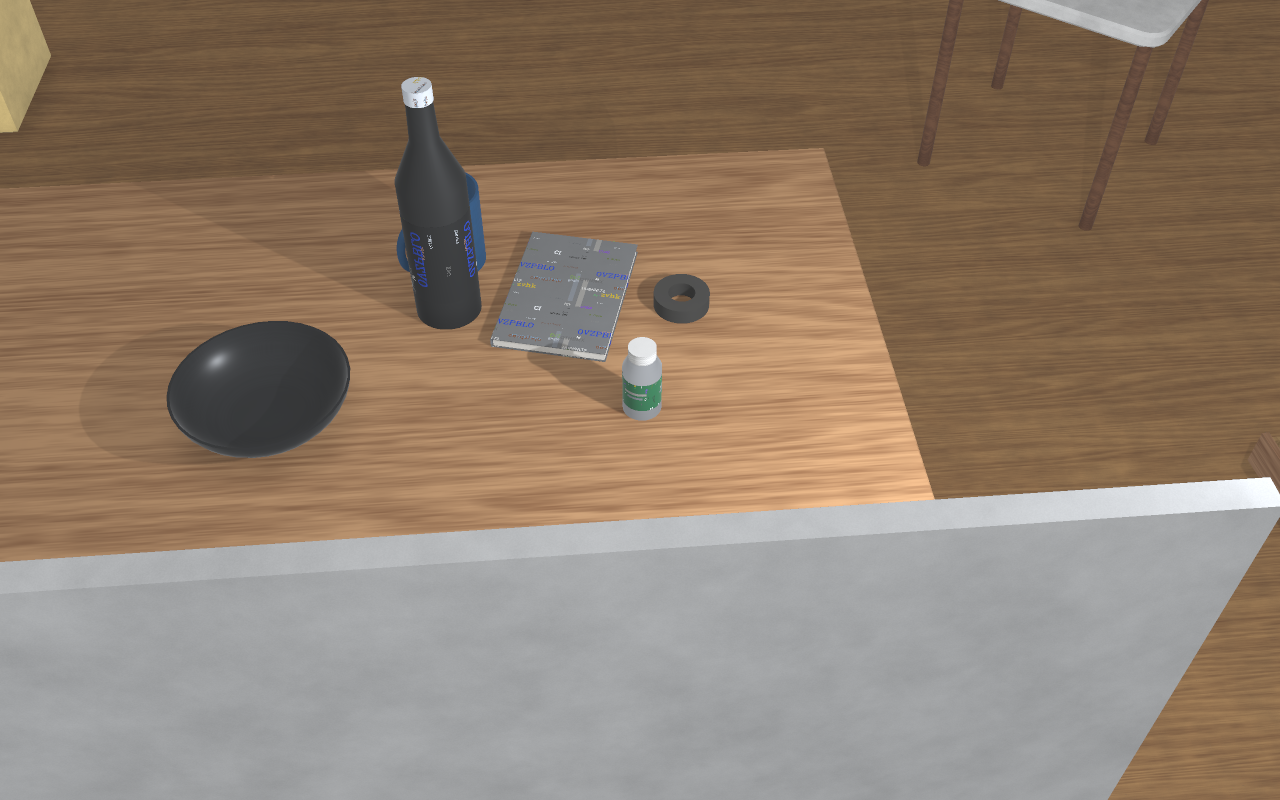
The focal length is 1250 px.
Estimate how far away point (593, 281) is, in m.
1.480
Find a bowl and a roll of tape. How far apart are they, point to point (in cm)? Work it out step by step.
Bowl: pixel (259, 388), depth ~ 137.0 cm
Roll of tape: pixel (679, 308), depth ~ 143.9 cm
Gap across the image ~ 47.3 cm
Depth gap = 143.9 - 137.0 = 6.9 cm
Straight-line distance = sqrt(gap across the image**2 + depth gap**2) = sqrt(47.3**2 + 6.9**2) = 47.8 cm
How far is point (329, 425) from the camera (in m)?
1.339
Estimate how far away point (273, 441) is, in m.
1.317
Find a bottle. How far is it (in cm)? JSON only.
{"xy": [642, 380], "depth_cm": 129.9}
